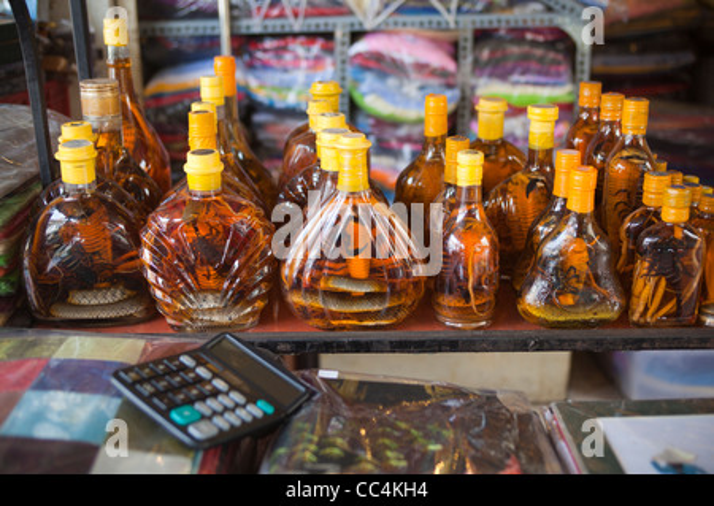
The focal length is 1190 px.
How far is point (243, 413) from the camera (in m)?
1.020
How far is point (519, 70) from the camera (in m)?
2.157
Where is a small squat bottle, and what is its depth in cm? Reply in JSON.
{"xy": [84, 253], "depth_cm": 122.2}
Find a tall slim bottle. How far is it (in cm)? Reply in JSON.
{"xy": [132, 105], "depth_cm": 144.4}
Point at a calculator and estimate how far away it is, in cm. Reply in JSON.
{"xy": [213, 391], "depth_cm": 104.0}
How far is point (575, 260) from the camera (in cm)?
121.0
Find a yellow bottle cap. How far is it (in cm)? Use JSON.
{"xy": [353, 162], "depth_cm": 118.2}
